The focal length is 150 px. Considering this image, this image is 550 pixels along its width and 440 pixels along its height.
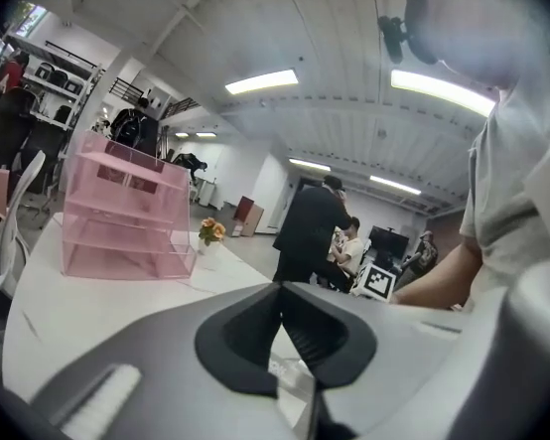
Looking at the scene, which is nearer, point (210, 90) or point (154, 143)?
point (210, 90)

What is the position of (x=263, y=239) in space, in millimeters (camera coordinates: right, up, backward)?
(-351, -617, -4597)

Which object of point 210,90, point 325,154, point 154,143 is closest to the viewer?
point 210,90

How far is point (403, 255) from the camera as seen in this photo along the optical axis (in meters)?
3.808

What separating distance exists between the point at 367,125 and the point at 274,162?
8.726ft

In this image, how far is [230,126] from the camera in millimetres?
3465

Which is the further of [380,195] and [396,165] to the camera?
[380,195]

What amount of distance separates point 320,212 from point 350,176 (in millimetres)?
3757

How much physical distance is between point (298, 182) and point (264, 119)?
8.906 feet

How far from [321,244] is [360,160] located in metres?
3.160

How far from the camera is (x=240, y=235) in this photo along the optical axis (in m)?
3.916

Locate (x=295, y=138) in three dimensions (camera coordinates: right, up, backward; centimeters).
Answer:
(52.5, 208.6, -349.6)

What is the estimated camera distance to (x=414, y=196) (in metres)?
3.225

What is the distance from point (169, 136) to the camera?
4.995 m

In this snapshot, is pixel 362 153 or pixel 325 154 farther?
pixel 325 154

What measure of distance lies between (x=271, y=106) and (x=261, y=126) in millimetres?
1229

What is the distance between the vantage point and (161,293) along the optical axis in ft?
0.919

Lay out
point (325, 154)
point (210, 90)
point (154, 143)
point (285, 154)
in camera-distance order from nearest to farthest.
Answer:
point (210, 90), point (325, 154), point (285, 154), point (154, 143)

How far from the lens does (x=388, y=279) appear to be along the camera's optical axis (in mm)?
243

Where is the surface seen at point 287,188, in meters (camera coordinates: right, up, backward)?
(0.432, 1.102, -5.081)

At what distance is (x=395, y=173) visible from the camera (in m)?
2.943

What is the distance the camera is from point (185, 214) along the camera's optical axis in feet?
1.497

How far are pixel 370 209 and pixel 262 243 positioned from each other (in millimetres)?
3627
